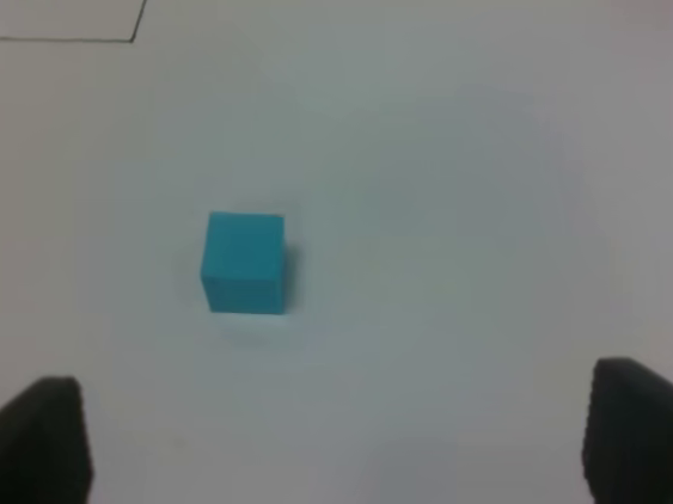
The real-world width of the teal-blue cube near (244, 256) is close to 42 mm.
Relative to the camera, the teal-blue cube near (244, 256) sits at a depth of 377 mm.
